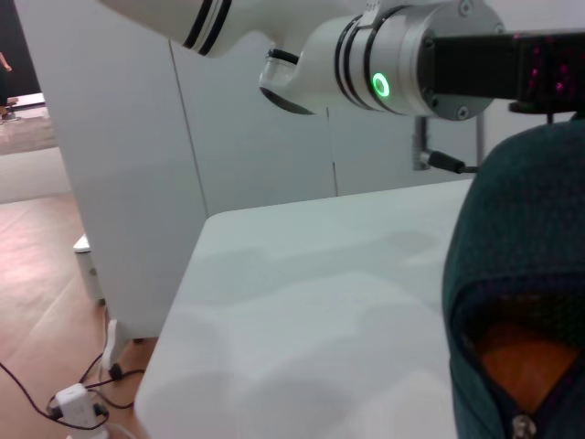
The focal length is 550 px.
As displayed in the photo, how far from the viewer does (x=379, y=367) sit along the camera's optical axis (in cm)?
40.0

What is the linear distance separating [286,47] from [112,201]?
1.186m

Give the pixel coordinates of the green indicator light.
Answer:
(380,85)

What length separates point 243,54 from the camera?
1.286 metres

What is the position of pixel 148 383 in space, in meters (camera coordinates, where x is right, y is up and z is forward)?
(-0.110, -0.119, 0.409)

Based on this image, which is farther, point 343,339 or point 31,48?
point 31,48

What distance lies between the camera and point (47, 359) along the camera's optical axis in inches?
71.57

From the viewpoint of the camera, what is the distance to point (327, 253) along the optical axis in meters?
0.587

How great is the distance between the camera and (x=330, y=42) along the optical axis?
0.398 m

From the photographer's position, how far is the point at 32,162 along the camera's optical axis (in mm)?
3632

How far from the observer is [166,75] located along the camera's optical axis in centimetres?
134.6

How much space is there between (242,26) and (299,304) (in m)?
0.239

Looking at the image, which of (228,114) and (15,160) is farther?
(15,160)

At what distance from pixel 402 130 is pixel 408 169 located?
10.2 cm

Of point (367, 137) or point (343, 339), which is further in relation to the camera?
point (367, 137)

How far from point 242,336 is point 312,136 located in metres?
0.972

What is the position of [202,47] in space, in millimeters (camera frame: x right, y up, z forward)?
(-75, 136, 434)

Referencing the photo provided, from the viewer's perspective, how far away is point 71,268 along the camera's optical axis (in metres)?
2.476
